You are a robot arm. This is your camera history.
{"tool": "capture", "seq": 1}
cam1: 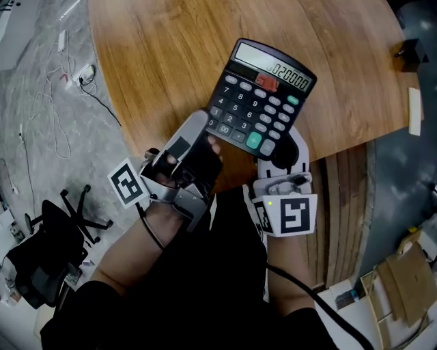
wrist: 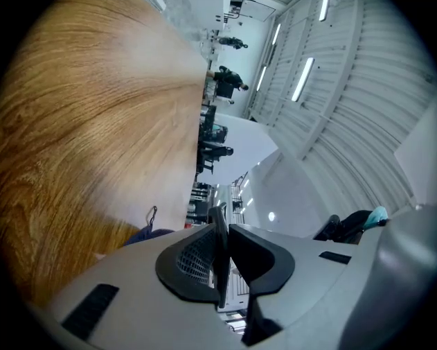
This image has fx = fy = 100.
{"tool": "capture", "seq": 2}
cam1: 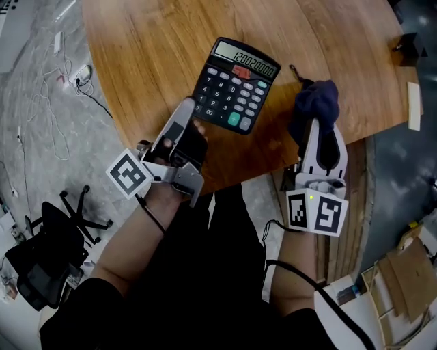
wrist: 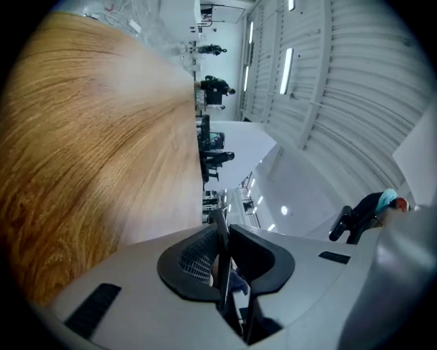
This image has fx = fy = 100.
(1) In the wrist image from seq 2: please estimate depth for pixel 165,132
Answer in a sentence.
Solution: Measured from the camera, pixel 165,132 is 0.22 metres away.
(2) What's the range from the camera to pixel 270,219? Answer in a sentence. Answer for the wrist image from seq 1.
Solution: As far as I can tell, pixel 270,219 is 5.89 metres from the camera.
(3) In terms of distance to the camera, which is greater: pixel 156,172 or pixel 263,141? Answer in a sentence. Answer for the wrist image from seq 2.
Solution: Comparing how far pixel 156,172 and pixel 263,141 are from the camera, the farther is pixel 263,141.
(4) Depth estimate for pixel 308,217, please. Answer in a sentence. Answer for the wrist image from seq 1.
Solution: Pixel 308,217 is at a depth of 3.57 metres.
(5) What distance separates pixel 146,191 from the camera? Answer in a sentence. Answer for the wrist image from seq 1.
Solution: The camera sees pixel 146,191 at a depth of 0.19 metres.
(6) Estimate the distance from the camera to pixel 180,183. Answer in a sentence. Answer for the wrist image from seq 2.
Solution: In camera coordinates, pixel 180,183 has a depth of 0.34 metres.
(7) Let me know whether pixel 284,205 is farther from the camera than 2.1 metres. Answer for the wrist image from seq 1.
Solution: yep
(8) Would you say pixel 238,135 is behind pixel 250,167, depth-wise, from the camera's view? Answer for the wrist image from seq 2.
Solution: nope
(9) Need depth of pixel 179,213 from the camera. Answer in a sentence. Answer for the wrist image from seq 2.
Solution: Pixel 179,213 lies at roughly 0.30 metres from the camera.
